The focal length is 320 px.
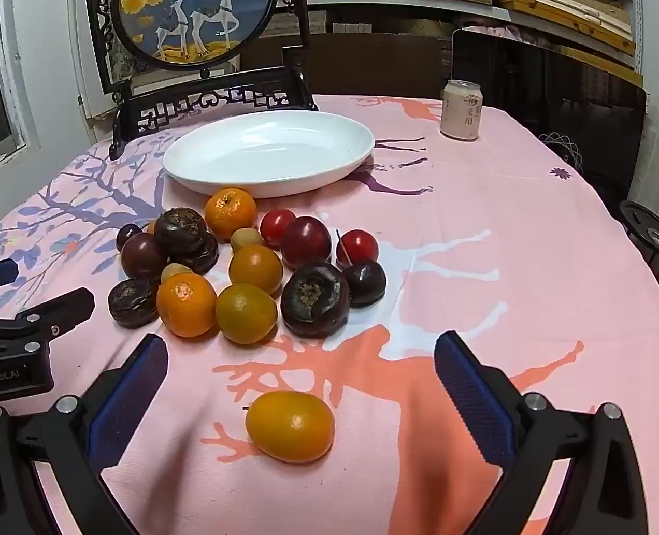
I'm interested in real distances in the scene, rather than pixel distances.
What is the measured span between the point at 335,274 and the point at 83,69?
1.56 metres

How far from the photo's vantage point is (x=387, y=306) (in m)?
0.21

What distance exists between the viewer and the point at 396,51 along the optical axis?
3.223 ft

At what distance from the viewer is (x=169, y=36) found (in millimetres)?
400

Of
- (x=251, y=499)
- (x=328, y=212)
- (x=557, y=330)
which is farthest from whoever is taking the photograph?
(x=328, y=212)

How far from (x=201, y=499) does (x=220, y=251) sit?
0.19 metres

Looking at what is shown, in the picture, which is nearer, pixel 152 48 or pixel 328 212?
pixel 328 212

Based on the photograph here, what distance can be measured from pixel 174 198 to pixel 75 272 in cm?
14.0

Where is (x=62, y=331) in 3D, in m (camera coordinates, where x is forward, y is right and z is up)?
(0.112, -0.128, -0.035)

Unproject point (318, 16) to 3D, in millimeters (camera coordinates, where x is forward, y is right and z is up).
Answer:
(982, -20, 996)

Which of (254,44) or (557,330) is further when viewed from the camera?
(254,44)

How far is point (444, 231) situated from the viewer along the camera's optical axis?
265 millimetres

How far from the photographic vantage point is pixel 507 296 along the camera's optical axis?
0.20 metres

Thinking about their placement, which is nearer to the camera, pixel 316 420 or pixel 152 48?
pixel 316 420

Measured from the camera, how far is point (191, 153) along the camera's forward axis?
0.38 metres

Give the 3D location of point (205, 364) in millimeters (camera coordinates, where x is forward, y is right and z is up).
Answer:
(175, -73, -60)

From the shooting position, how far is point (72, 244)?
0.26 meters

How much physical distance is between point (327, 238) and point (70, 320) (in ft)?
0.57

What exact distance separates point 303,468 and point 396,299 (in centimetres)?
12.4

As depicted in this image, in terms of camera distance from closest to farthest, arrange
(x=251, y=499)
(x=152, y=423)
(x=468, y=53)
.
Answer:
(x=251, y=499)
(x=152, y=423)
(x=468, y=53)

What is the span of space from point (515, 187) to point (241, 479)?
378 mm

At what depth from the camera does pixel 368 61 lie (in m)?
1.03

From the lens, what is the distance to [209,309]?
17.9cm
